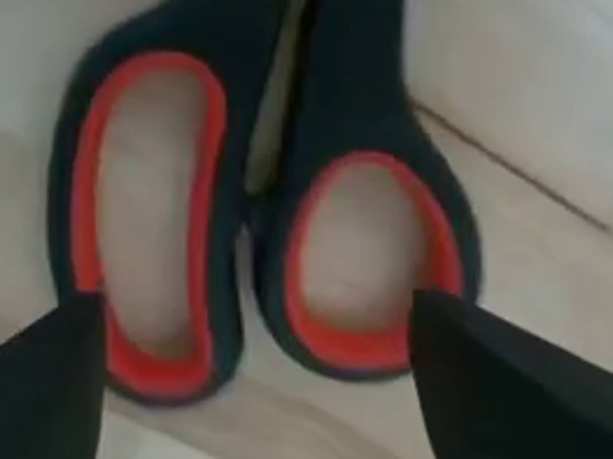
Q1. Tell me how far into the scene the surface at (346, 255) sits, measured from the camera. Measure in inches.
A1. 5.4

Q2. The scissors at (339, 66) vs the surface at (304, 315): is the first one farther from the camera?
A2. no

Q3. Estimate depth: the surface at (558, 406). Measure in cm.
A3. 7.7

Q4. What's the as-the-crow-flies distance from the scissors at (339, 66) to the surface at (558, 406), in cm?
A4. 5.8

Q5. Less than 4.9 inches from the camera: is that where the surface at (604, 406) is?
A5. yes

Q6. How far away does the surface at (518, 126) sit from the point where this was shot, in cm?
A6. 13.0

